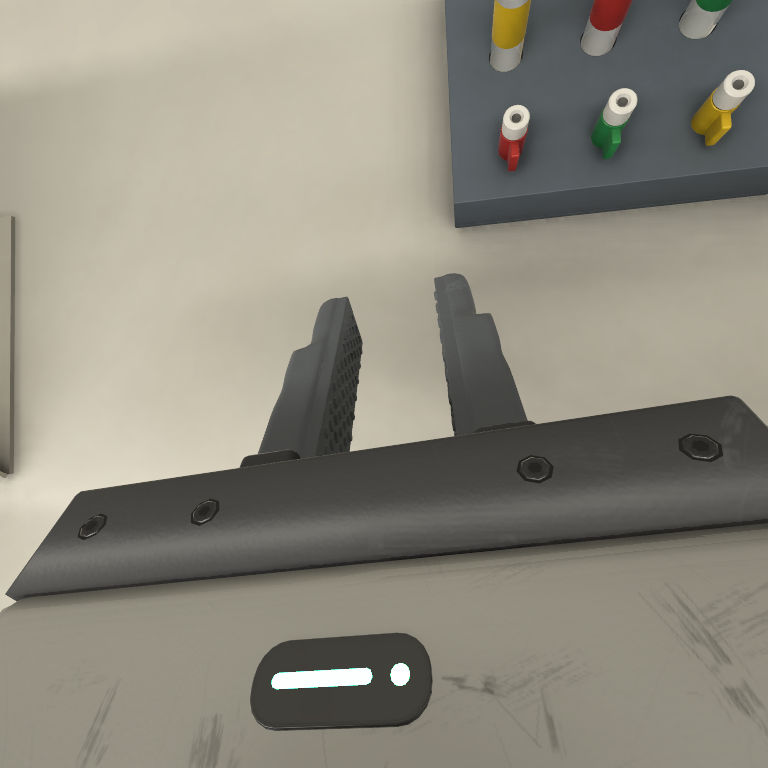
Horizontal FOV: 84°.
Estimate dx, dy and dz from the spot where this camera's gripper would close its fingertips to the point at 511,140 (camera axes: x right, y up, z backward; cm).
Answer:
(5.7, 9.1, -5.3)

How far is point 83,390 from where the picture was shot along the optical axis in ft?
0.99

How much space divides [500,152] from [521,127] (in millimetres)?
23

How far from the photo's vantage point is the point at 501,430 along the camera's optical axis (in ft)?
0.21

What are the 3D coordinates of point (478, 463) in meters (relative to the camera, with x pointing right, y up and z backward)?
(0.014, -0.012, -0.062)

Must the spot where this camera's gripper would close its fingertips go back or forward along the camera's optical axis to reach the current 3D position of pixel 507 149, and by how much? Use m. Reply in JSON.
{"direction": "forward", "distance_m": 0.060}

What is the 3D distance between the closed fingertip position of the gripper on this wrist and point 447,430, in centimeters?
12.2

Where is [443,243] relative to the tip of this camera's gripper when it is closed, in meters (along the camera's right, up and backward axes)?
(0.032, 0.060, -0.108)

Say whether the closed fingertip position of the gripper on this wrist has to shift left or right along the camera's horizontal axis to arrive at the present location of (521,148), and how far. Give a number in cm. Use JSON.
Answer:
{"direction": "right", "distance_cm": 6.4}

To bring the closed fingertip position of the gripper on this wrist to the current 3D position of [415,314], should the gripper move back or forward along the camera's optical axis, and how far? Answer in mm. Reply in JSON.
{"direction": "forward", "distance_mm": 110}

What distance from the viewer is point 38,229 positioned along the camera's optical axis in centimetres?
31.4

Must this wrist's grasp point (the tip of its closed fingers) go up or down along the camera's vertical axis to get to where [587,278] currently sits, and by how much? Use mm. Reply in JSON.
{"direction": "up", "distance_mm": 35}

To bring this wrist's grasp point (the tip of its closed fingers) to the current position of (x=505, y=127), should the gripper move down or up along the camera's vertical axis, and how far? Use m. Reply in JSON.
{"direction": "up", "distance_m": 0.093}

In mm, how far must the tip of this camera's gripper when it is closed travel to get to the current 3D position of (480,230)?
135

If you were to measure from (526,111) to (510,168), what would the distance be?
0.085 feet

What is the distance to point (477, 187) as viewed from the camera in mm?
223

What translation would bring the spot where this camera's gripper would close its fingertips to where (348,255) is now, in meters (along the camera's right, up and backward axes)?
(-0.027, 0.056, -0.119)

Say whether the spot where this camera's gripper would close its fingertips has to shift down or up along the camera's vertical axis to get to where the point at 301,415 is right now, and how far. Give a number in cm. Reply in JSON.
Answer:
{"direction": "down", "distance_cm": 3.3}

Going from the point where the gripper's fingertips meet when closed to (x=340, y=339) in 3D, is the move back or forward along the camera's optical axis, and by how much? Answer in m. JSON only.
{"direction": "back", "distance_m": 0.024}
